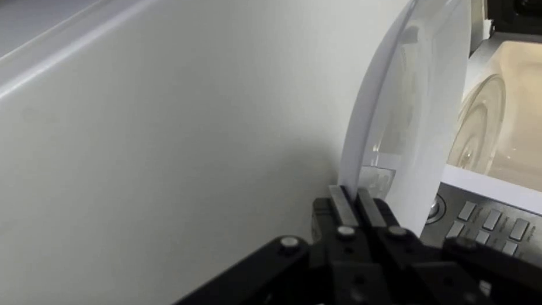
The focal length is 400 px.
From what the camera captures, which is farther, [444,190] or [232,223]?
[444,190]

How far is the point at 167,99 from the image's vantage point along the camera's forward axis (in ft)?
0.80

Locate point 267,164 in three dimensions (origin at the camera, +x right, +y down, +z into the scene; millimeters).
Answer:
(-3, 10, 335)

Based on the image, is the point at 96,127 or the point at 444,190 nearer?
the point at 96,127

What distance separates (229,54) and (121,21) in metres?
0.08

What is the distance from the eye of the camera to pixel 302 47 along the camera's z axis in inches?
12.86

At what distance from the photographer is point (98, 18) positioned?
0.710 ft

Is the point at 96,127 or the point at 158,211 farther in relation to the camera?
the point at 158,211

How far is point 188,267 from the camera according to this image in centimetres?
29.8

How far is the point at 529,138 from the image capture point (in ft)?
2.31

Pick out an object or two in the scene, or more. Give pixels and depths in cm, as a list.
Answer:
- microwave [538, 205]: 37.7 cm

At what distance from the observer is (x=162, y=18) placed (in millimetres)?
228

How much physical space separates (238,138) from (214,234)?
77 millimetres

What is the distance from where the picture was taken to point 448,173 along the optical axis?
0.43 meters

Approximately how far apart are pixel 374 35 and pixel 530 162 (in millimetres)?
498

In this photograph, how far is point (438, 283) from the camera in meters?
0.10

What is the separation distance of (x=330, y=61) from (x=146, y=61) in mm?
185

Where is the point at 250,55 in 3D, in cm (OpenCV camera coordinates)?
(-1.4, -6.9, 28.6)
